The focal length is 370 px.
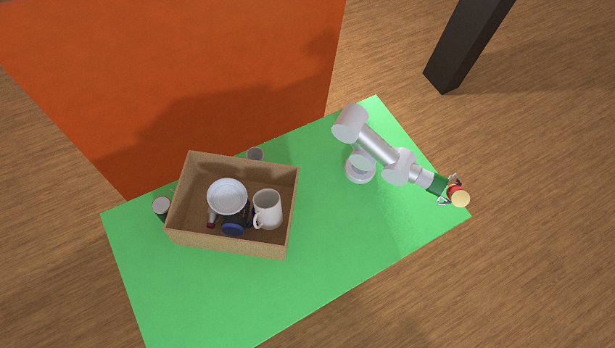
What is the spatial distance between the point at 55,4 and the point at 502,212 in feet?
8.272

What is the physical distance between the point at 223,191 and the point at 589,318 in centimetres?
224.9

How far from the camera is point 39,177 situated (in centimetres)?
228.0

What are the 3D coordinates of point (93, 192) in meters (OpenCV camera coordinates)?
(-1.314, 0.114, 2.262)

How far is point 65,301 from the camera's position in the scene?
197.2 centimetres

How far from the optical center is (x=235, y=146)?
7.017ft

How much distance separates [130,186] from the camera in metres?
1.941

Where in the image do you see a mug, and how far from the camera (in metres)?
(267, 214), 1.207 metres

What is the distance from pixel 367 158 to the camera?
52.06 inches

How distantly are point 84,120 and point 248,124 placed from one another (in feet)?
2.647

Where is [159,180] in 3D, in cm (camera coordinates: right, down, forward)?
(-81.7, 3.8, 203.5)

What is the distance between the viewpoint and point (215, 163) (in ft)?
4.468

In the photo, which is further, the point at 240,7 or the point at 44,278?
the point at 44,278

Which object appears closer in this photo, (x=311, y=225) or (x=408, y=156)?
(x=408, y=156)

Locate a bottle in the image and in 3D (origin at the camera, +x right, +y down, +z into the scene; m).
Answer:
[457,196], at (0.508, 0.075, 1.240)

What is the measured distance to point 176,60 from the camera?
142.0 centimetres

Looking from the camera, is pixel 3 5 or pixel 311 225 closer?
pixel 3 5

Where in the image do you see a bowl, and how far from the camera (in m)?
(227, 196), 1.300 m

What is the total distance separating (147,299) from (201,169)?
0.495m

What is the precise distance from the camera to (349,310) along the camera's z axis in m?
2.059
